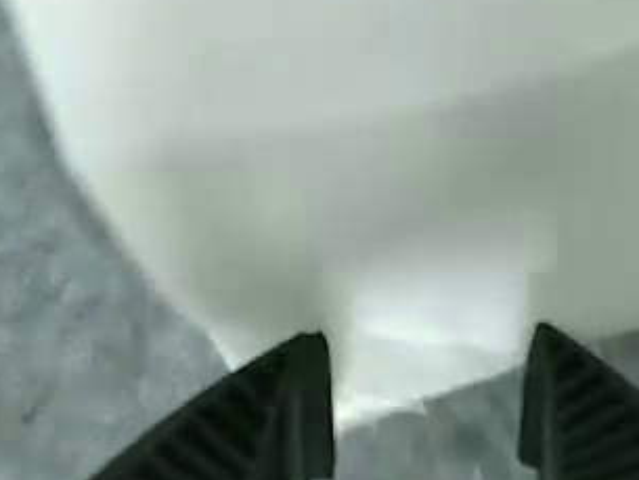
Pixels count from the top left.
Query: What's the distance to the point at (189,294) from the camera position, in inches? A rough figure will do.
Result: ~5 inches
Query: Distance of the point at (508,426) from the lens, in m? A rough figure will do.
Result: ~0.14 metres
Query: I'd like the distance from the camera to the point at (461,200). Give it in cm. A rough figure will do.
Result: ~13 centimetres
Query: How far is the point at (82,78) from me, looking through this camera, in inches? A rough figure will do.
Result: ~5 inches
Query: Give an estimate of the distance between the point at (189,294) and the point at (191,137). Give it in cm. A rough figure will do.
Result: ~2 centimetres
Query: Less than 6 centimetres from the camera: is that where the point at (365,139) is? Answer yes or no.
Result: no
